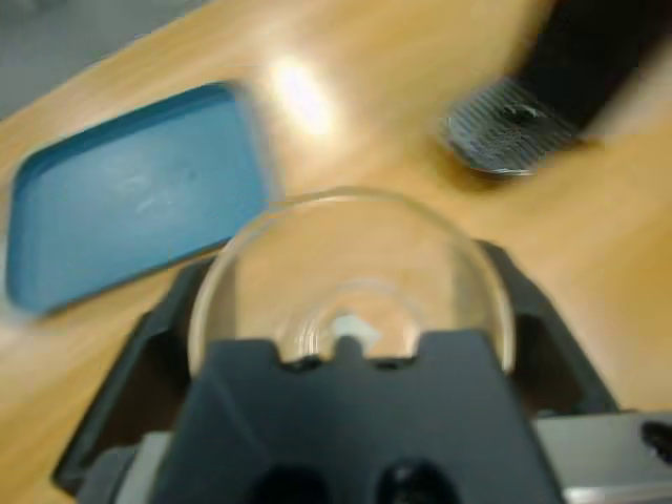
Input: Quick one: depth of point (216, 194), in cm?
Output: 27 cm
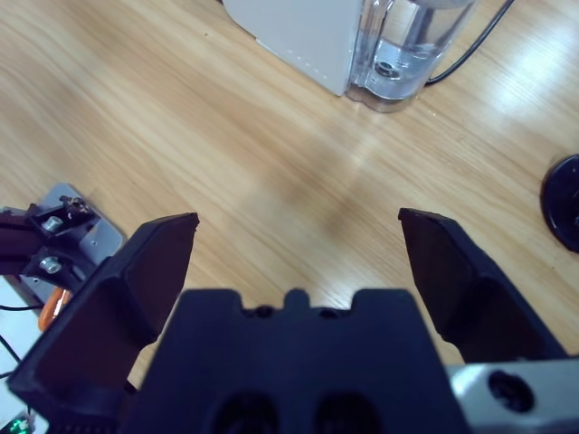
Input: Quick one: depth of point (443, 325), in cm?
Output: 9 cm
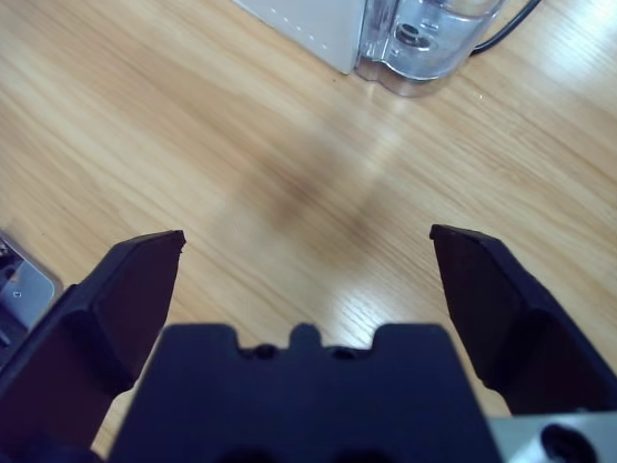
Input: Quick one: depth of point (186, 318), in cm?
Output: 26 cm
